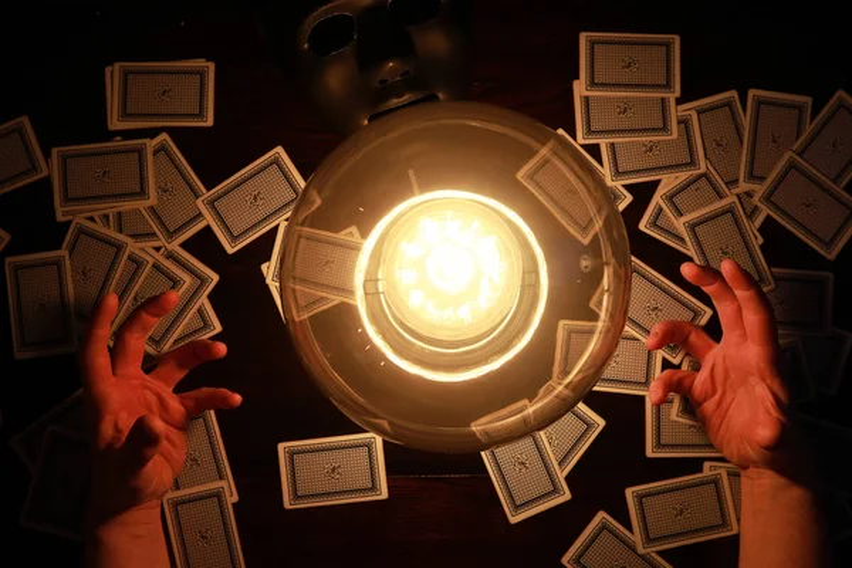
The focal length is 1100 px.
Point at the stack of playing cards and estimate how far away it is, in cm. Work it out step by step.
Location: (159, 94)
Opposite edges: (107, 98), (213, 91)
Apparent size = √((213 - 107)² + (98 - 91)²) = 106 px
Physical size ≈ 9.1 cm
Distance = focal length × physical size / apparent size = 1100 × 9.1 / 106 = 94.4 cm
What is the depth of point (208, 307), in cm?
93.2
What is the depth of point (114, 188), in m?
0.943
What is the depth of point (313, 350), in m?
0.665
